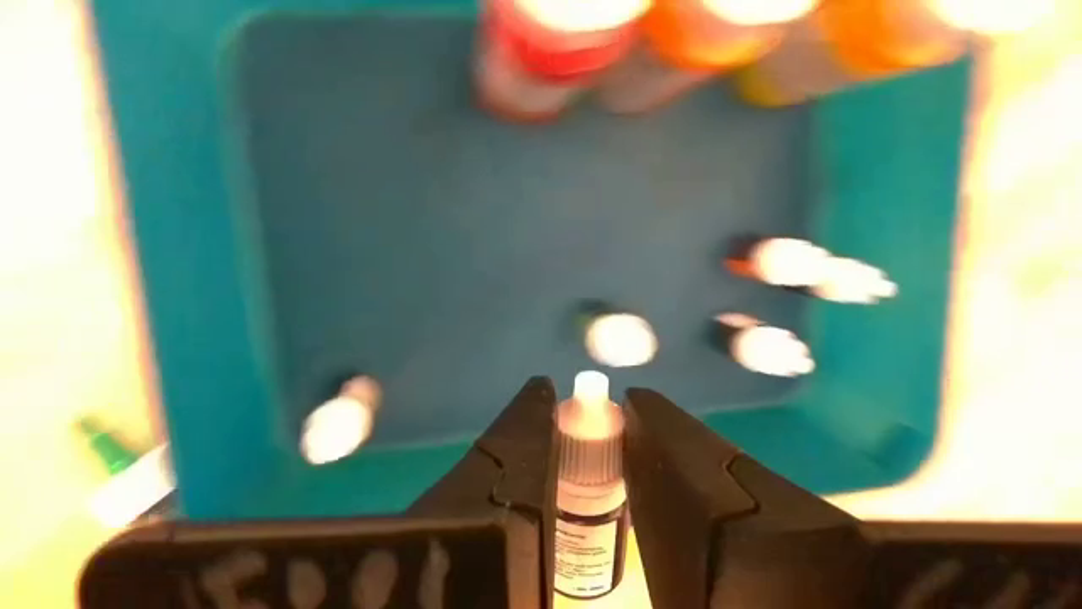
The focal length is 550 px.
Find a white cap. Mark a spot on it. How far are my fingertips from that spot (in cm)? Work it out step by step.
Where the fingertips would meet: pixel (596, 405), depth ≈ 11.0 cm
White cap: pixel (621, 339), depth ≈ 19.5 cm
Forward = object depth - fingertip depth = 19.5 - 11.0 = 8.5 cm
Right of the fingertips ≈ 1.7 cm
Down from the fingertips ≈ -0.9 cm
Total distance = sqrt(forward^2 + right^2 + down^2) = sqrt(8.5^2 + 1.7^2 + (-0.9)^2) = 8.7 cm
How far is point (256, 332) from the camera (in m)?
0.208
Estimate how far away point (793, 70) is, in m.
0.185
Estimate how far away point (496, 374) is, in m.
0.230
